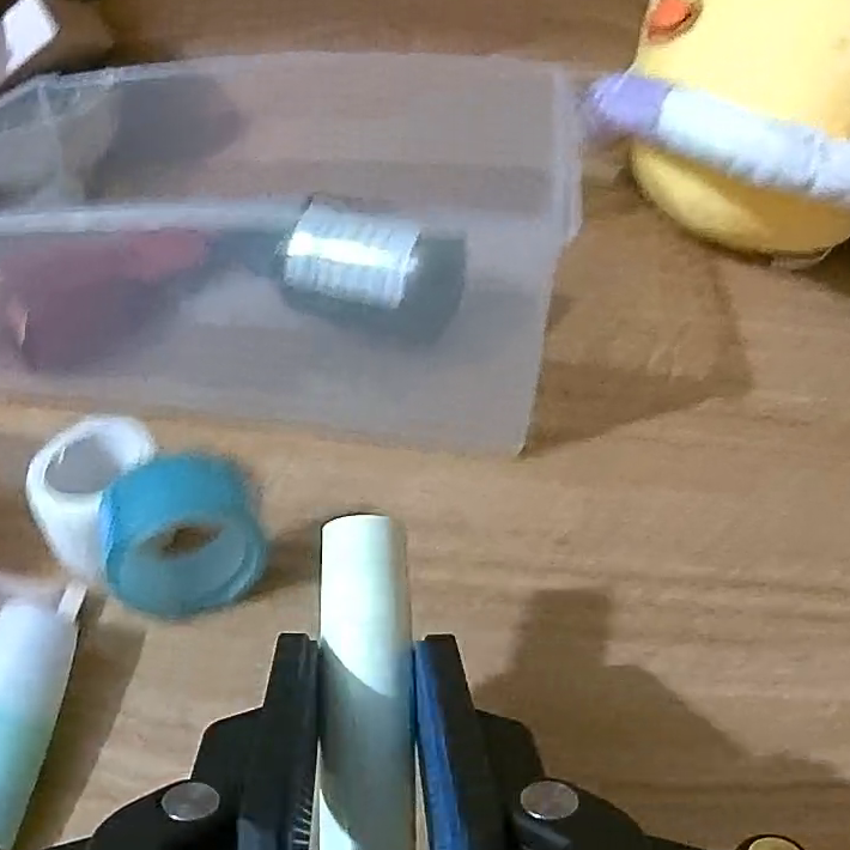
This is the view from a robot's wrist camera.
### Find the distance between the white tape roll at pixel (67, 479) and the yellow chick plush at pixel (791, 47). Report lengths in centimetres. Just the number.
27.8

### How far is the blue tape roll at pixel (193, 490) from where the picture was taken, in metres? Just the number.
0.159

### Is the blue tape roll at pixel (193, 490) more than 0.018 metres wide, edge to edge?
Yep

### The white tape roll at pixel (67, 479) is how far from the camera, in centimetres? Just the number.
18.8

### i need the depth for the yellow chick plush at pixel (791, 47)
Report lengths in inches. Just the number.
7.7

